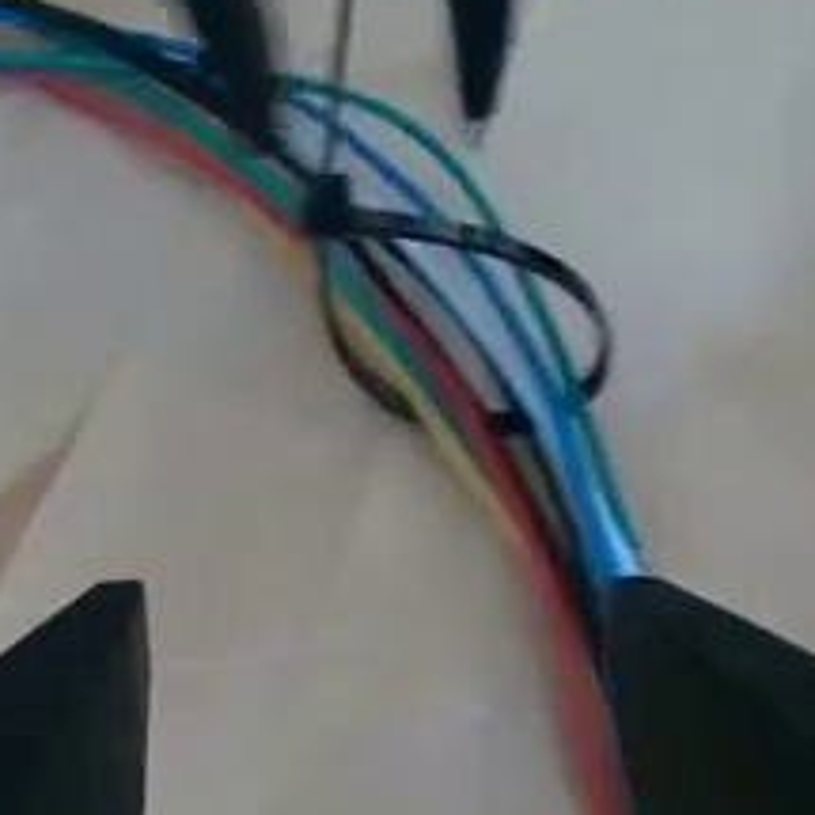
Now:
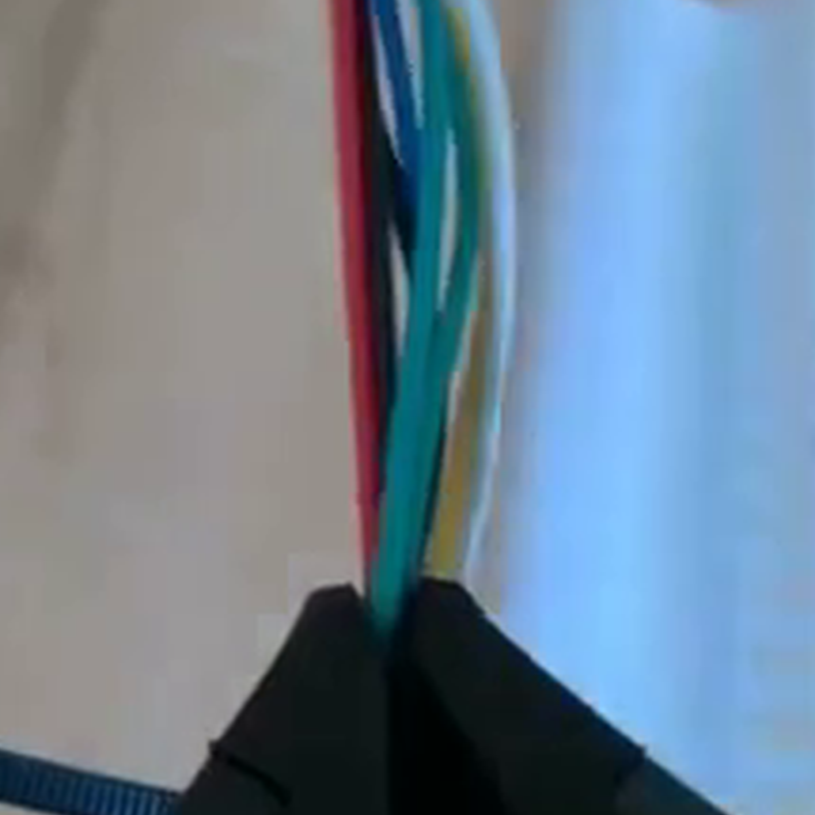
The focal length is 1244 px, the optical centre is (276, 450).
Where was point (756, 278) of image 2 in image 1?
out of view
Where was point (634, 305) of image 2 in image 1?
out of view
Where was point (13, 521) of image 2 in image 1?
out of view
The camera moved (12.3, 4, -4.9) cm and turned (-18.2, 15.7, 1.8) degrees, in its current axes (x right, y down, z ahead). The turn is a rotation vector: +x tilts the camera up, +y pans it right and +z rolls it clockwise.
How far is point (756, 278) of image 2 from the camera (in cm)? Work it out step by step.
Same point in image 1: out of view, so can't triangulate
Estimated depth ~ 27.2 cm
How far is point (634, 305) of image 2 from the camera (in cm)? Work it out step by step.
Same point in image 1: out of view, so can't triangulate
Estimated depth ~ 26.3 cm
